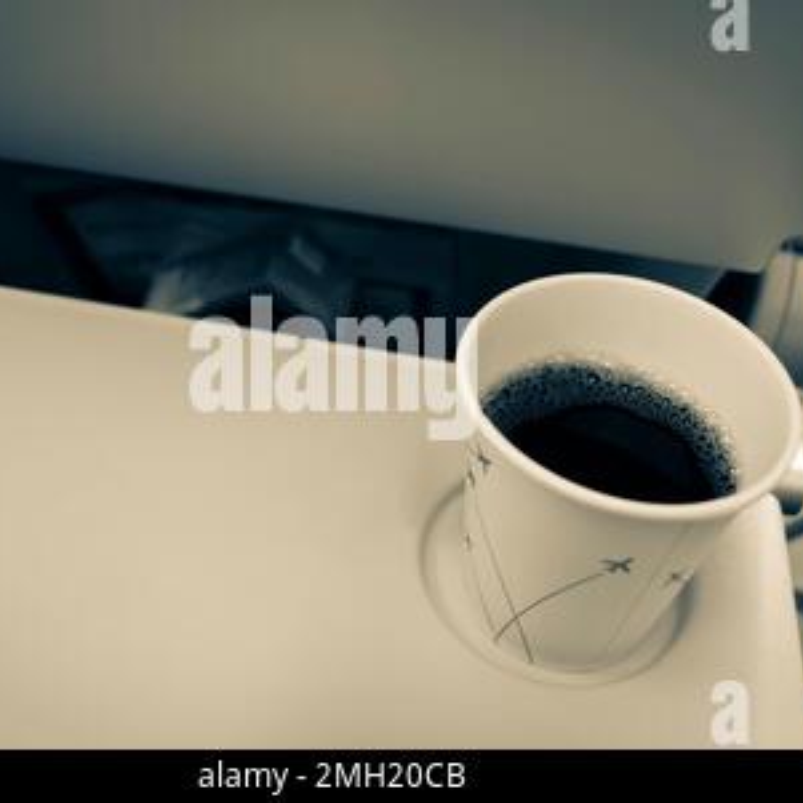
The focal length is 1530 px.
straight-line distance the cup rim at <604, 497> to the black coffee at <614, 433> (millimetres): 42
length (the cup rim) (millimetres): 72
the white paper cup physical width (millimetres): 68
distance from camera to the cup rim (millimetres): 317
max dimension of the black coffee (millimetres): 60
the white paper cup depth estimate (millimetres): 326
